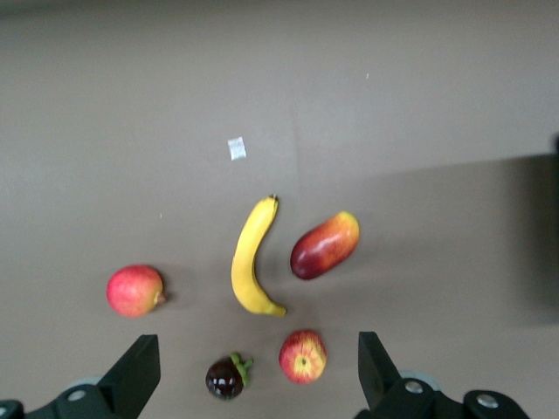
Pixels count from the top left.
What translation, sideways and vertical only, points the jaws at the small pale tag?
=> Left: 64 mm, up: 130 mm.
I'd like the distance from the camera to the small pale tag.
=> 529 mm.
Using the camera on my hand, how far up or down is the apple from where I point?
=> Down: 173 mm.
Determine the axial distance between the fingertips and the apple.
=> 311 mm.
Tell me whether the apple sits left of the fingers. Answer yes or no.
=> No.
